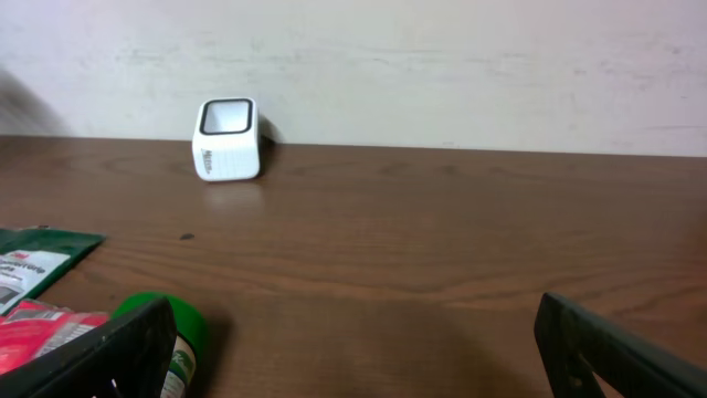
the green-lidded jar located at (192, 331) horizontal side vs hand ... left
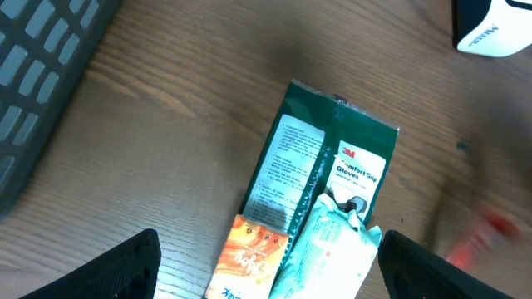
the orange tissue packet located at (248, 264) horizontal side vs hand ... left
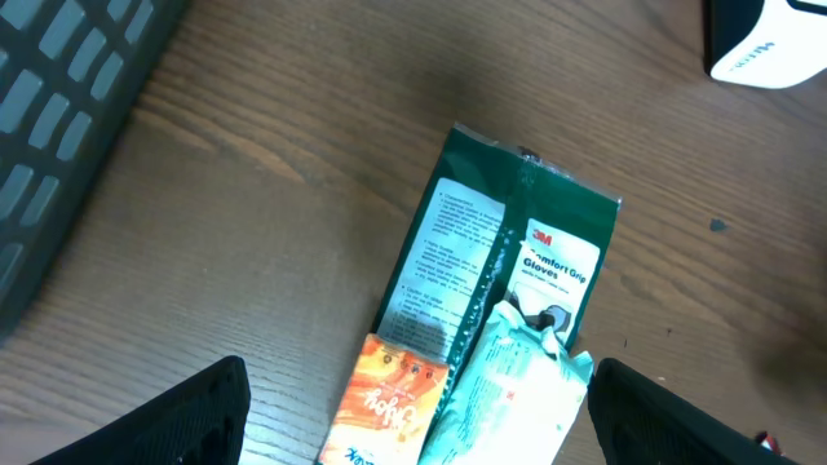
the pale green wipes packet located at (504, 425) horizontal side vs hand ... right
